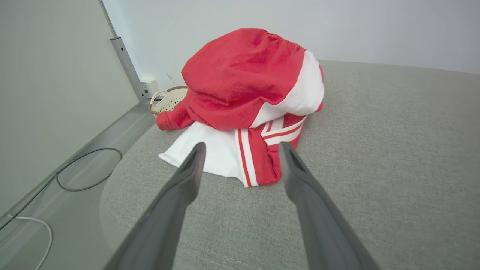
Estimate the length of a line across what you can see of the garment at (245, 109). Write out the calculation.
True size ≈ 17.5 cm
Endpoints: (183, 77), (299, 138)
Size in pixels = sqrt((299 - 183)^2 + (138 - 77)^2) = 131 px
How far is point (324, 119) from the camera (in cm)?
23.8
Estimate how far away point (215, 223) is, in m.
0.175
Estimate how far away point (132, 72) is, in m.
0.748
